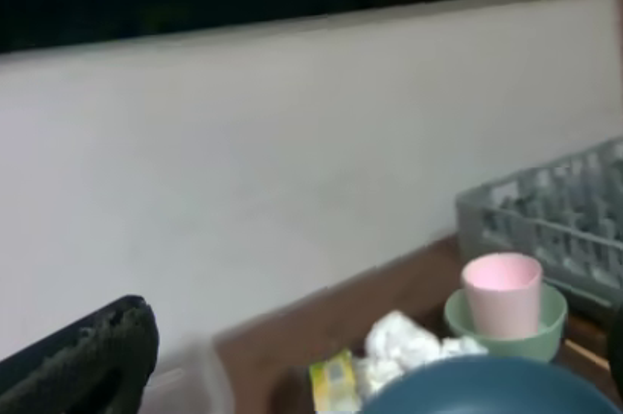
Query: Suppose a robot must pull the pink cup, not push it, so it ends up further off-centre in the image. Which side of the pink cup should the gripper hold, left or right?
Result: right
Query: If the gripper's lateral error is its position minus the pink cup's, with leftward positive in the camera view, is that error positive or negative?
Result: positive
